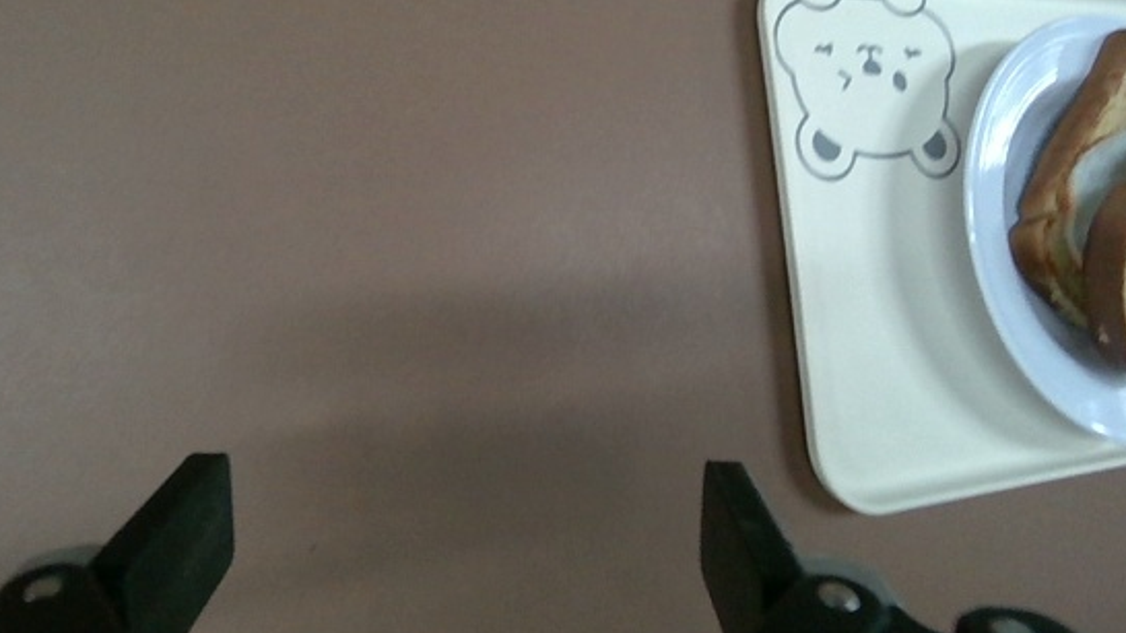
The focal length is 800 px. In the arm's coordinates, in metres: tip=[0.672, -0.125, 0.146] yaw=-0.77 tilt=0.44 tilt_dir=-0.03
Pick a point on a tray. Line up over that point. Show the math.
Tray: at (875, 341)
Where the gripper would land: (366, 442)
Gap right in the image: about 0.242 m
Gap up in the image: about 0.036 m
Image right, in the arm's axes = (cos(yaw), sin(yaw)) = (cos(-0.77), sin(-0.77)) = (0.718, -0.696)
Image up, in the arm's axes = (-sin(yaw), cos(yaw)) = (0.696, 0.718)
Move = gap right * image right + gap up * image up = 0.242 * (0.718, -0.696) + 0.036 * (0.696, 0.718) = (0.199, -0.143) m
Target = tip + move = (0.672, -0.125) + (0.199, -0.143) = (0.871, -0.268) m
Length of the move = sqrt(0.199^2 + (-0.143)^2) = 0.245 m
Lined up before moving (within 0.02 m)? 0.245 >= 0.02, so no
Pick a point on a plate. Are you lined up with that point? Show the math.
Plate: at (999, 229)
Where the gripper would land: (366, 442)
Gap right in the image: about 0.318 m
Gap up in the image: about 0.091 m
Image right, in the arm's axes = (cos(yaw), sin(yaw)) = (cos(-0.77), sin(-0.77)) = (0.718, -0.696)
Image up, in the arm's axes = (-sin(yaw), cos(yaw)) = (0.696, 0.718)
Move = gap right * image right + gap up * image up = 0.318 * (0.718, -0.696) + 0.091 * (0.696, 0.718) = (0.292, -0.156) m
Target = tip + move = (0.672, -0.125) + (0.292, -0.156) = (0.964, -0.281) m
Length of the move = sqrt(0.292^2 + (-0.156)^2) = 0.331 m
Lined up (within 0.02 m)? 0.331 >= 0.02, so no
